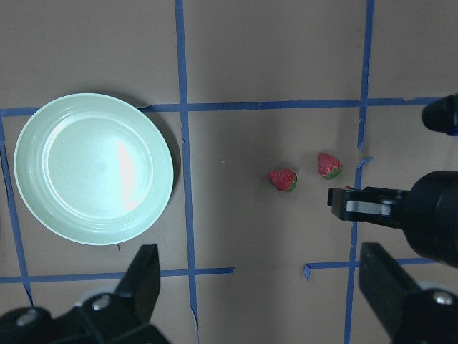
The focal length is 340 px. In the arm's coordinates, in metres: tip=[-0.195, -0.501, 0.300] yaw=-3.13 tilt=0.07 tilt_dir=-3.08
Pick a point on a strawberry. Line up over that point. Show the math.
Strawberry: at (283, 178)
Going straight down, the gripper lands at: (232, 155)
Error right in the image ≈ 0.066 m
Error up in the image ≈ -0.030 m
Image right, in the arm's axes = (cos(yaw), sin(yaw)) = (cos(-3.13), sin(-3.13)) = (-1.000, -0.012)
Image up, in the arm's axes = (-sin(yaw), cos(yaw)) = (0.012, -1.000)
Move = error right × image right + error up × image up = 0.066 × (-1.000, -0.012) + (-0.030) × (0.012, -1.000) = (-0.066, 0.029) m
New position = tip + move = (-0.195, -0.501) + (-0.066, 0.029) = (-0.261, -0.472) m
Length of the move = √((-0.066)² + 0.029²) = 0.072 m
Lined up already (within 0.02 m)? 0.072 ≥ 0.02, so no
